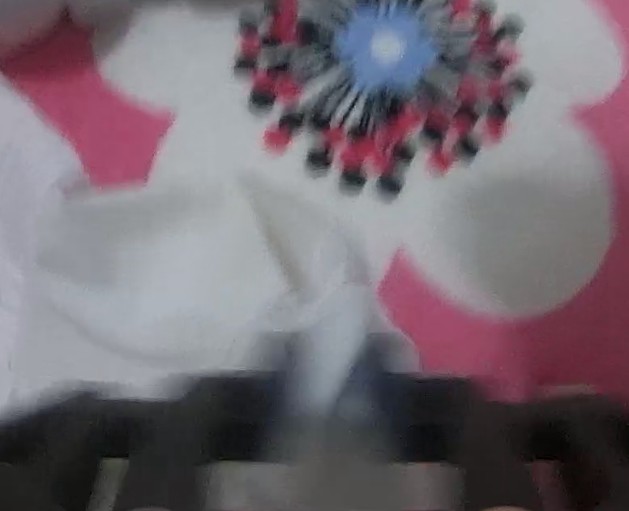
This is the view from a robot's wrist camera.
Question: Can you tell how far the spot at 532,25 is from the camera? [centimetres]
Answer: 27.7 cm

Question: Compute the depth of the spot at 411,92 in camera coordinates. [centimetres]
Answer: 25.7 cm

Question: Is the camera more than 30 cm away from the spot at 30,175?
Answer: No

